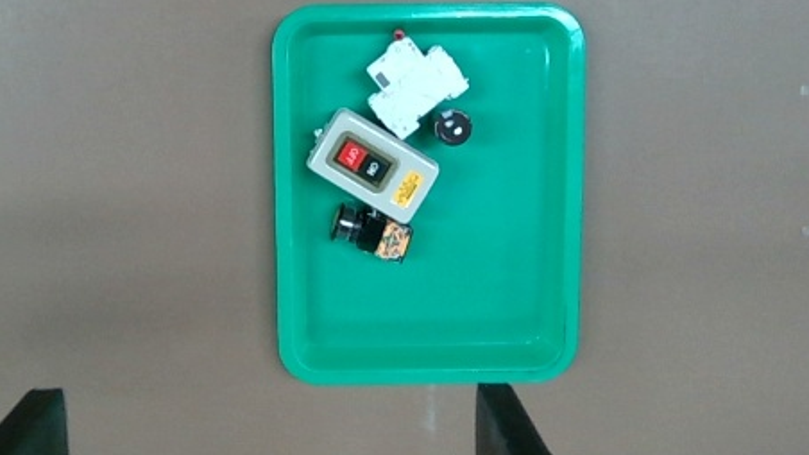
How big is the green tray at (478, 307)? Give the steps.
Physical size ≈ 32.7 cm
Edge pixels: (428, 6), (428, 382)
Apparent size = 382 − 6 = 376 px
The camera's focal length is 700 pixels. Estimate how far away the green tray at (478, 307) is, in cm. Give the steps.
Depth = focal length × physical size / apparent size = 700 × 32.7 / 376 = 60.9 cm
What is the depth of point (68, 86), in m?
0.607
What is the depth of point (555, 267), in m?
0.611
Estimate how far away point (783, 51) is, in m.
0.608
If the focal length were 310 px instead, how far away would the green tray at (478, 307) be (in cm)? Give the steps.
Depth = focal length × physical size / apparent size = 310 × 32.7 / 376 = 27.0 cm
